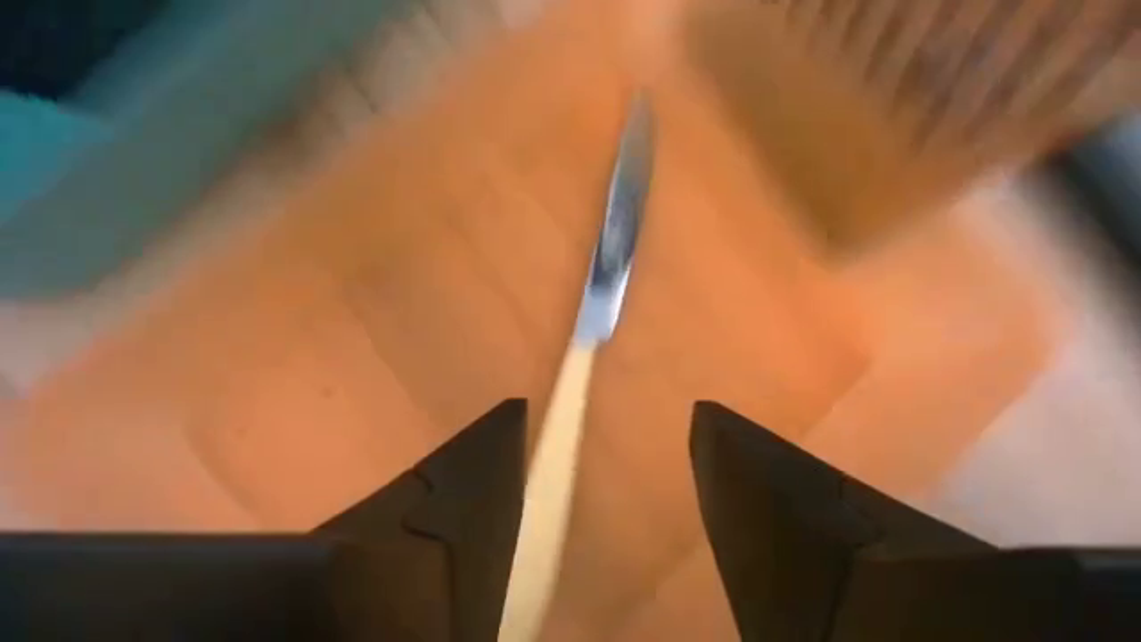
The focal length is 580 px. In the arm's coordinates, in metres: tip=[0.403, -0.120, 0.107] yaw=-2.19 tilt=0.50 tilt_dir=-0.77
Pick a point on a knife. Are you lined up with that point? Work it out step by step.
Knife: at (607, 268)
Where the gripper would land: (568, 413)
Error right in the image ≈ 0.015 m
Error up in the image ≈ 0.058 m
Image right, in the arm's axes = (cos(yaw), sin(yaw)) = (cos(-2.19), sin(-2.19)) = (-0.580, -0.814)
Image up, in the arm's axes = (-sin(yaw), cos(yaw)) = (0.814, -0.580)
Move = error right × image right + error up × image up = 0.015 × (-0.580, -0.814) + 0.058 × (0.814, -0.580) = (0.039, -0.046) m
New position = tip + move = (0.403, -0.120) + (0.039, -0.046) = (0.442, -0.166) m
Length of the move = √(0.039² + (-0.046)²) = 0.060 m
Lined up (within 0.02 m)? 0.060 ≥ 0.02, so no
